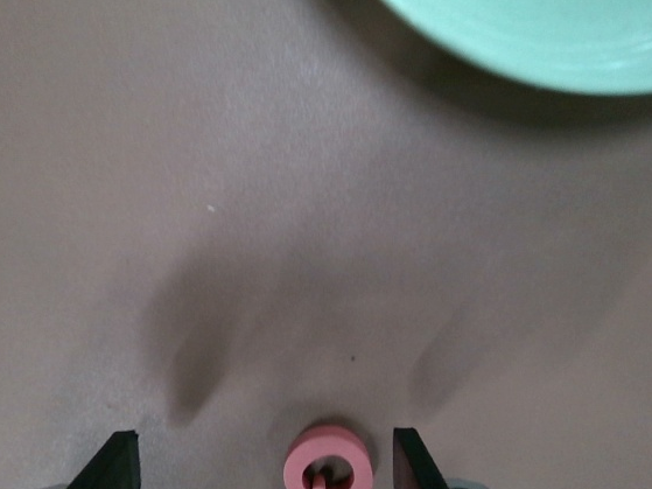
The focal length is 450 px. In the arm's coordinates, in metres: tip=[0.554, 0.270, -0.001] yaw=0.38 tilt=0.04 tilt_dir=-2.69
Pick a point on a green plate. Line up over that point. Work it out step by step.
Green plate: pixel (574, 42)
Where the gripper would land: (266, 432)
Error right in the image ≈ 0.102 m
Error up in the image ≈ 0.134 m
Image right, in the arm's axes = (cos(yaw), sin(yaw)) = (cos(0.38), sin(0.38)) = (0.929, 0.371)
Image up, in the arm's axes = (-sin(yaw), cos(yaw)) = (-0.371, 0.929)
Move = error right × image right + error up × image up = 0.102 × (0.929, 0.371) + 0.134 × (-0.371, 0.929) = (0.045, 0.162) m
Goal = tip + move = (0.554, 0.270) + (0.045, 0.162) = (0.599, 0.432) m
Distance to move = √(0.045² + 0.162²) = 0.168 m
Already lined up (within 0.02 m)? 0.168 ≥ 0.02, so no
